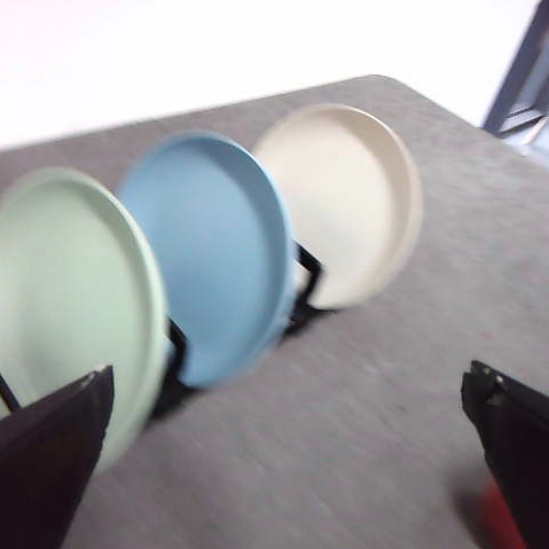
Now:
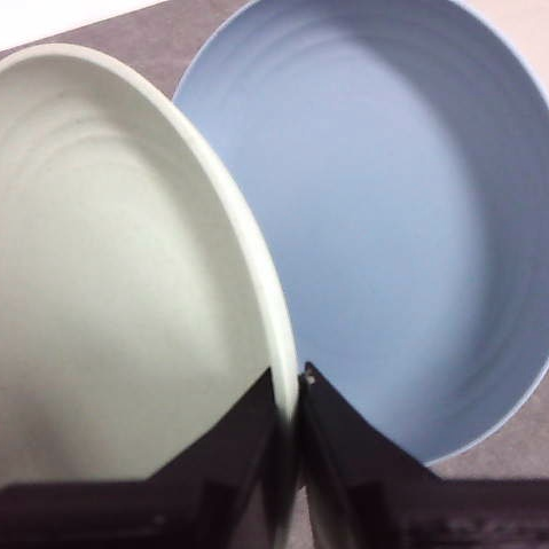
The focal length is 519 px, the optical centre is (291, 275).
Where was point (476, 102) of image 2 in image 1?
[264, 197]
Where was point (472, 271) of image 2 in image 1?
[266, 276]
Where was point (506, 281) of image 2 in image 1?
[276, 279]
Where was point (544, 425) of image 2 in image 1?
[335, 389]
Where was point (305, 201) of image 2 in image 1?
[193, 244]
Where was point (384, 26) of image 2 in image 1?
[229, 160]
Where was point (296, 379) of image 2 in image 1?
on the gripper
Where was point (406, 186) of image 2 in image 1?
[240, 236]
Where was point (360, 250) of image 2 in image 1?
[219, 270]
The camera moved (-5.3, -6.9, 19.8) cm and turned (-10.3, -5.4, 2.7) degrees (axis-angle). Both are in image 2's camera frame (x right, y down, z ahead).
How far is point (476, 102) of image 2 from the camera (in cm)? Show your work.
Match in image 1: (264, 197)
Lens distortion: small
Corrected for the turn = (264, 197) rotated by (10.3, 5.4, -2.7) degrees = (307, 98)
Parallax in x = 307 - 476 = -169 px
Pixels from centre = 307 - 291 = 16 px
Depth = (focal length * move right - pixels from centre * move ahead) / parallax = (519 * (-5.3) - 16 * 19.8) / (-169) = (-2750.7 - 316.8) / (-169) = -3067.5 / (-169) = 18.2 cm
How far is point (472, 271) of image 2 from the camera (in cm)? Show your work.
Match in image 1: (266, 276)
Lens distortion: small
Corrected for the turn = (266, 276) rotated by (10.3, 5.4, -2.7) degrees = (313, 182)
Parallax in x = 313 - 472 = -159 px
Pixels from centre = 313 - 291 = 22 px
Depth = (focal length * move right - pixels from centre * move ahead) / parallax = (519 * (-5.3) - 22 * 19.8) / (-159) = (-2750.7 - 435.6) / (-159) = -3186.3 / (-159) = 20.0 cm
